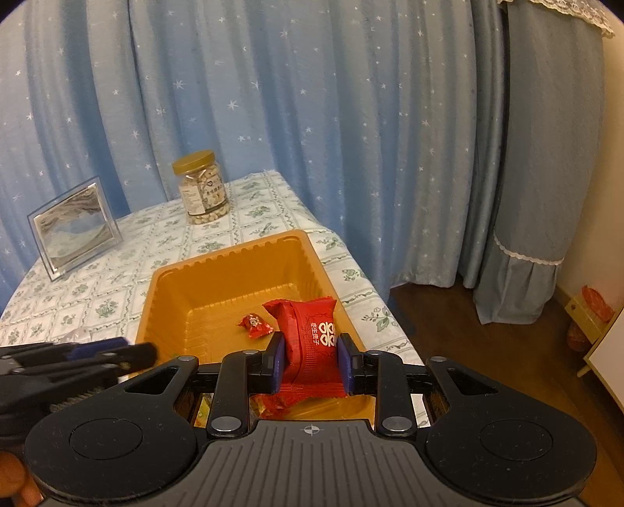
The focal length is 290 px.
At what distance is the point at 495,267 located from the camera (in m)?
1.09

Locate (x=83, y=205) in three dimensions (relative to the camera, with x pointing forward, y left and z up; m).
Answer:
(0.513, 0.524, 0.149)

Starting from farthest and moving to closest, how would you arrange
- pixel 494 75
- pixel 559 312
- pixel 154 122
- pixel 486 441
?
pixel 559 312, pixel 494 75, pixel 154 122, pixel 486 441

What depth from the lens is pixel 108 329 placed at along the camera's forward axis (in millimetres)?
373

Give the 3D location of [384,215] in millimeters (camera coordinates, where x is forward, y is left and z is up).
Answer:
(1030, -271, 200)

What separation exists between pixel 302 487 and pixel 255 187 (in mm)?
724

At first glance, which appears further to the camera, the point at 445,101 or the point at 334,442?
the point at 445,101

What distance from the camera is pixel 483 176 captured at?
1.01 metres

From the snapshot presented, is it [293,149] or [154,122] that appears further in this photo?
[293,149]

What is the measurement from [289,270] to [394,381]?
32.3 centimetres

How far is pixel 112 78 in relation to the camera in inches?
20.15

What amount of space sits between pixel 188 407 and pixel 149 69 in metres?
0.85

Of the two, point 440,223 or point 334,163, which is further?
point 440,223

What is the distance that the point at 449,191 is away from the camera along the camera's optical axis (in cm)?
109.8

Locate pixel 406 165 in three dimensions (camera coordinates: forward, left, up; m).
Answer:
(1.036, -0.369, 0.404)

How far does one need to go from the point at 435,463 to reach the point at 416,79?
1.13 metres

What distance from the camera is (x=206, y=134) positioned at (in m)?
0.77

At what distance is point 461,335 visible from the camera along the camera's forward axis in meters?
1.17

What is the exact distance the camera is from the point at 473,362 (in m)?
1.05

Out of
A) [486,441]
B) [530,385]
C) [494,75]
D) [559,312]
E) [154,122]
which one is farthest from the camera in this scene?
[559,312]

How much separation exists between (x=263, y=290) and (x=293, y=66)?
2.363ft

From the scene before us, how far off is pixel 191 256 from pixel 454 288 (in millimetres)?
1321

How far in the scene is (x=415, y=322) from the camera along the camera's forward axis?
1268mm
